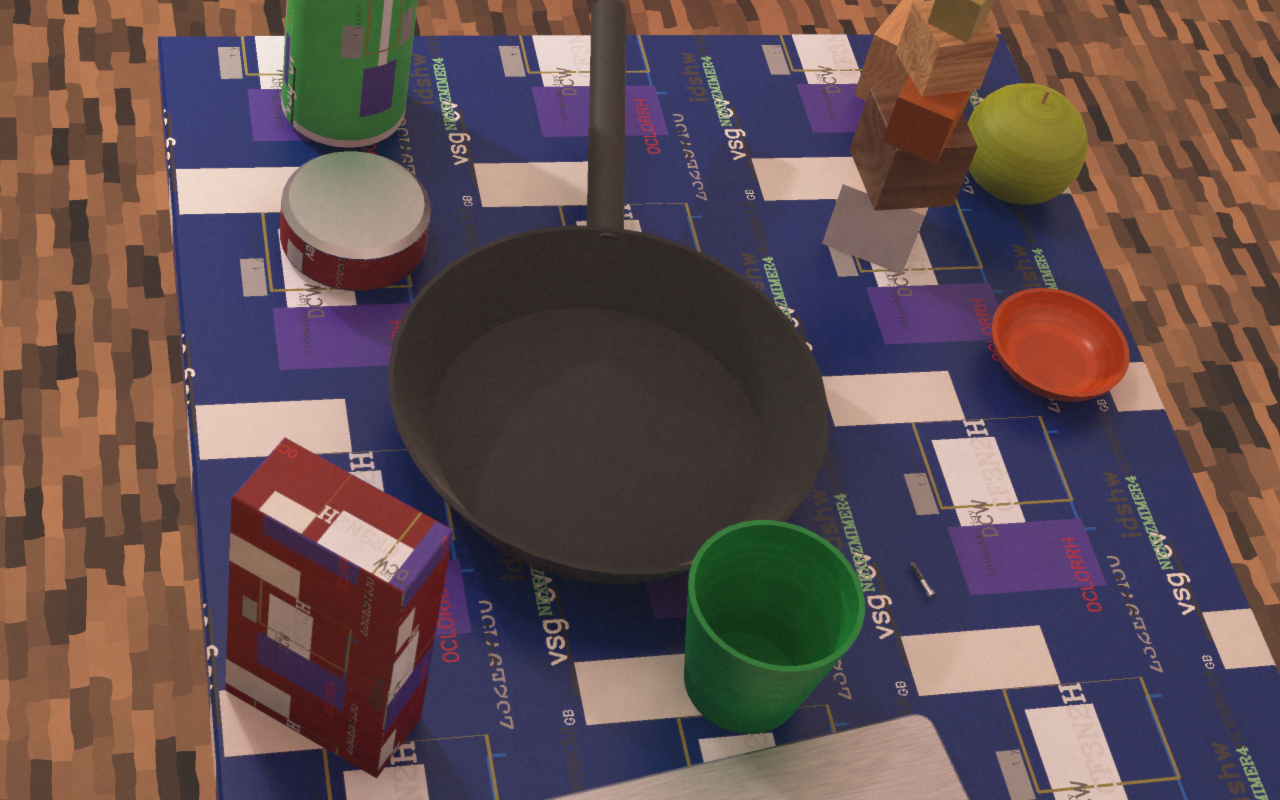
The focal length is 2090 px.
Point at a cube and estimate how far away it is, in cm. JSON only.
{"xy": [905, 170], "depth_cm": 121.1}
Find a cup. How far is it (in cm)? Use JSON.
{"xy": [768, 619], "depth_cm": 108.1}
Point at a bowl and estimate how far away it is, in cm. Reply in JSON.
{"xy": [1059, 344], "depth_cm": 125.9}
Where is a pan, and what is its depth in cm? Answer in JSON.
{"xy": [605, 382], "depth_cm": 118.0}
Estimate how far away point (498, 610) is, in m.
1.077
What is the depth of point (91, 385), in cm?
211.8
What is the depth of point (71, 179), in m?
2.287
